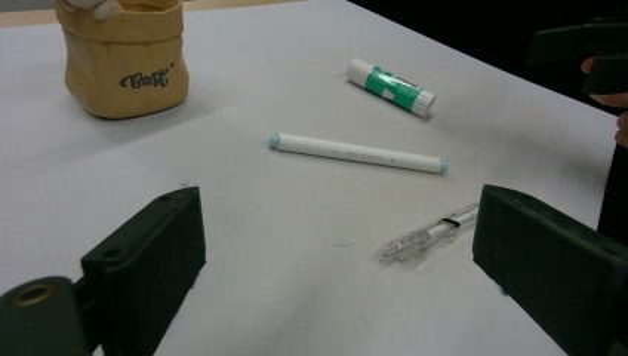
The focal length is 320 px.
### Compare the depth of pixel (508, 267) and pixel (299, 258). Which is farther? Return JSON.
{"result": "pixel (299, 258)"}

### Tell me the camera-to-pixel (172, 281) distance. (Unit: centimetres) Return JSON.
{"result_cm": 7.4}

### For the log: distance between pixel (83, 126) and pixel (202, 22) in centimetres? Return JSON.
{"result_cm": 24.7}

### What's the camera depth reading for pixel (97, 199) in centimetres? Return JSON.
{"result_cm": 18.2}

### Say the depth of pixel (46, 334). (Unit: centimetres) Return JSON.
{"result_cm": 4.6}

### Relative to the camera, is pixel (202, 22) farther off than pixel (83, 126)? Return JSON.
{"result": true}

